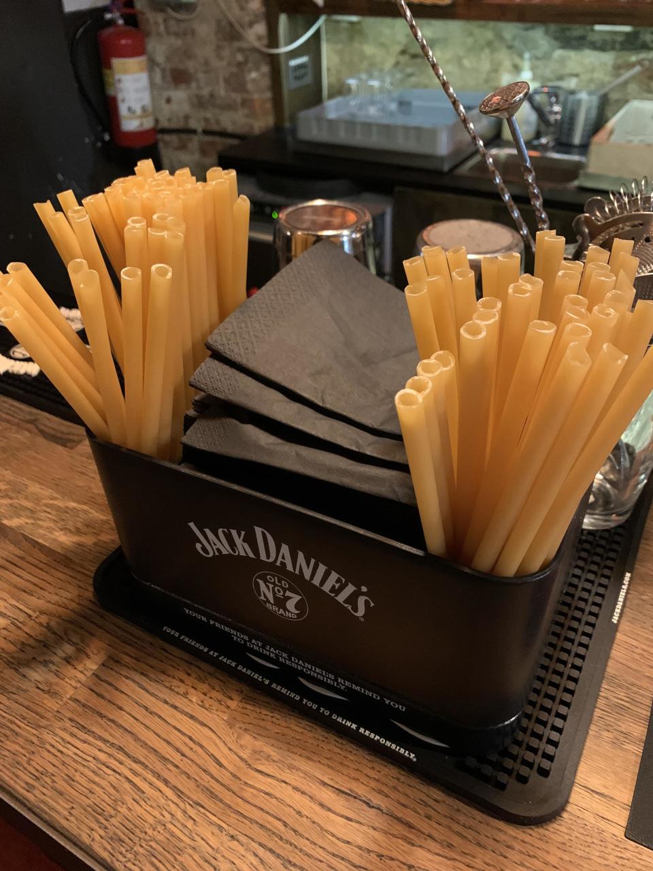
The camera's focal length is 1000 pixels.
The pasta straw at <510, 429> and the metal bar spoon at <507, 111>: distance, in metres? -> The distance is about 0.249 m.
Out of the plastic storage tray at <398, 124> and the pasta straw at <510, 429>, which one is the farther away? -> The plastic storage tray is farther.
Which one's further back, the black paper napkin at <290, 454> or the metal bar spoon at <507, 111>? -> The metal bar spoon is more distant.
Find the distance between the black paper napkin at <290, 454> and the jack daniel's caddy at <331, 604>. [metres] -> They're about 0.081 m apart.
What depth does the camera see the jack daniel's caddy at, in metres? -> I'd say 0.519 m.
